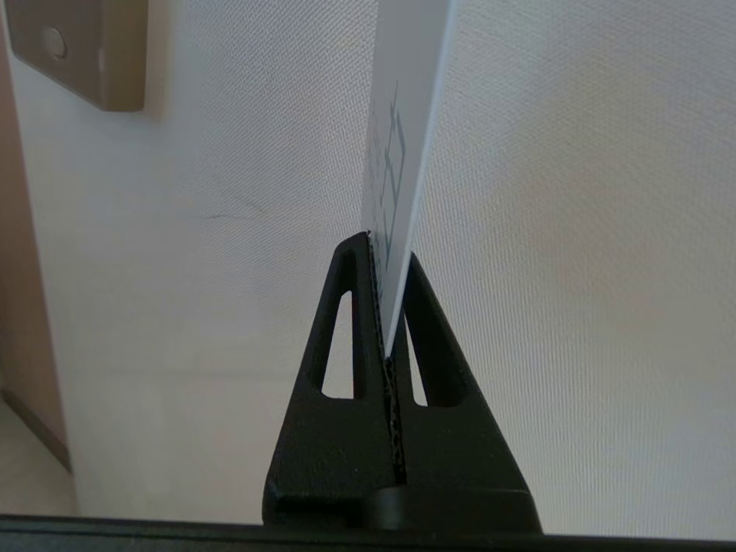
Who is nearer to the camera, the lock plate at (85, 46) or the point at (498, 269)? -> The point at (498, 269)
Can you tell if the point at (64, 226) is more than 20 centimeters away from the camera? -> Yes
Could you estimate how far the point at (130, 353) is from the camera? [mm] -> 342 millimeters
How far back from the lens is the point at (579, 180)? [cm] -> 13.9 centimeters
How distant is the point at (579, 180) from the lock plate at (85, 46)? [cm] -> 19.3 centimeters
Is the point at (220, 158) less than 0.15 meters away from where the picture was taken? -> No
